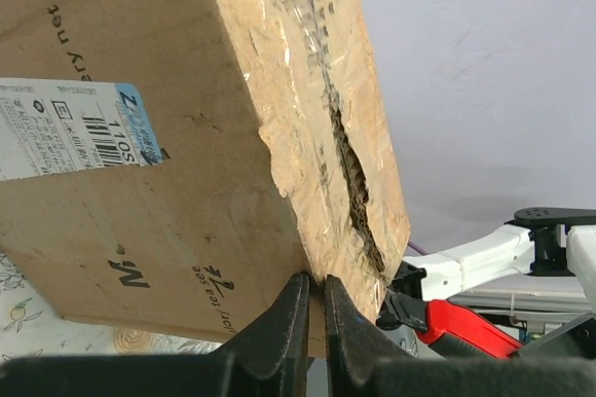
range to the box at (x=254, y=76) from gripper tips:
7.5 cm.
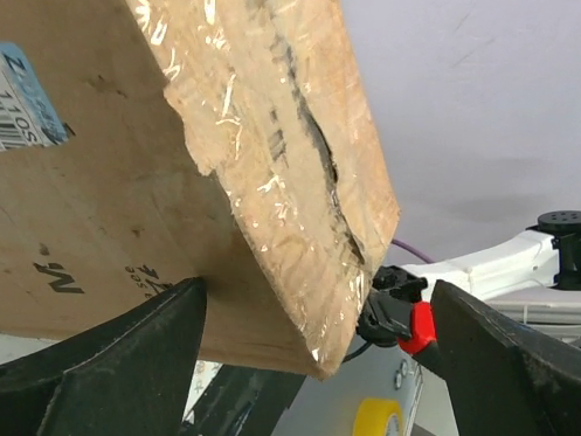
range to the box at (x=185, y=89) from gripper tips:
7.4 cm.
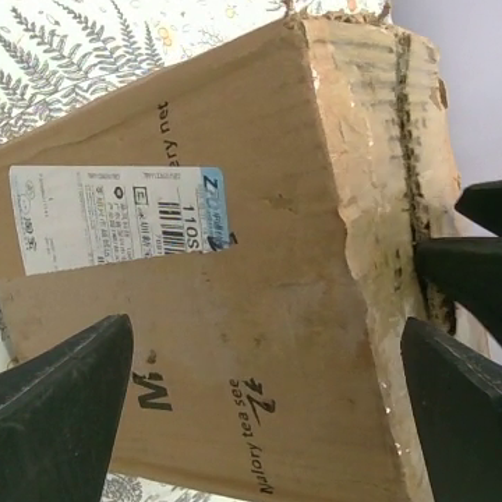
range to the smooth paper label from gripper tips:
10.8 cm.
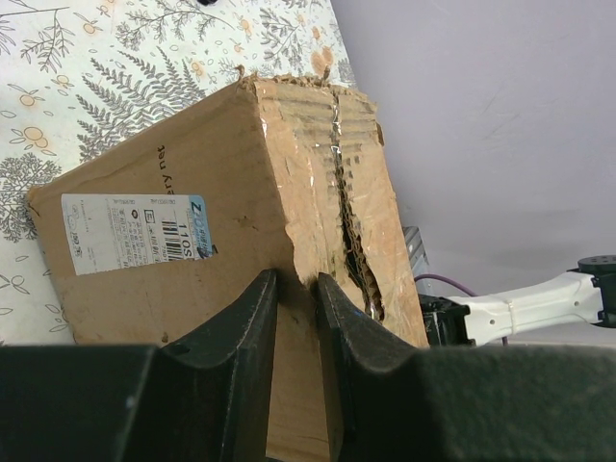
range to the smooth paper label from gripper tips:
10.8 cm.
